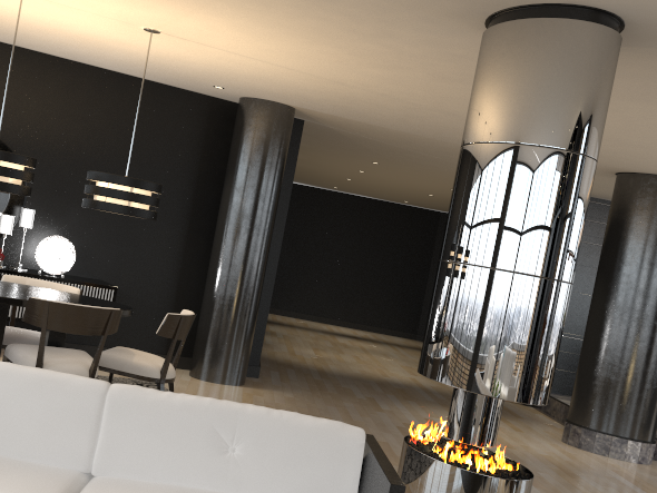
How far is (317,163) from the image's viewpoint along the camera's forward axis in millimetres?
14853

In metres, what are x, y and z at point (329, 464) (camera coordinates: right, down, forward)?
(0.00, 0.80, 3.54)

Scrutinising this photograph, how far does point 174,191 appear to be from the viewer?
9.71 metres

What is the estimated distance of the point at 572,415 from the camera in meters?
9.68

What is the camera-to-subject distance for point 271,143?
9387 millimetres

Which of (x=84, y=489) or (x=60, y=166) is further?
(x=60, y=166)

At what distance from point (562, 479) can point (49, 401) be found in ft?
17.4

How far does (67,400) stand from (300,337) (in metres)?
12.5

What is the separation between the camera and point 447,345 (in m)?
4.77

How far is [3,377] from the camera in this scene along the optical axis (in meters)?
3.49

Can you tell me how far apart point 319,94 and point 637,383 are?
4067 mm

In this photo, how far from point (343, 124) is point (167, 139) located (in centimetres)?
177

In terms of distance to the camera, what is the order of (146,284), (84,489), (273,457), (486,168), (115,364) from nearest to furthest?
1. (84,489)
2. (273,457)
3. (486,168)
4. (115,364)
5. (146,284)

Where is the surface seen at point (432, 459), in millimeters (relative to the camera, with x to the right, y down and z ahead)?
(505, 1032, 4717)

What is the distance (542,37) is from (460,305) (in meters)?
1.31

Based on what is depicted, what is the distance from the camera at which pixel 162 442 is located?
349 centimetres

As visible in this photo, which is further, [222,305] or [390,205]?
[390,205]

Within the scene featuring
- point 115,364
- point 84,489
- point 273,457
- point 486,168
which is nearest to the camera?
point 84,489

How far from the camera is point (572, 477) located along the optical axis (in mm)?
7861

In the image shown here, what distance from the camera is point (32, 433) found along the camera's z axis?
136 inches

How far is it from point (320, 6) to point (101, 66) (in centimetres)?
429

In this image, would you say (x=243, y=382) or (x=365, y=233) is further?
(x=365, y=233)

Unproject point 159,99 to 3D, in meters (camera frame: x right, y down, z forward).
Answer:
(-1.63, -1.41, 9.58)
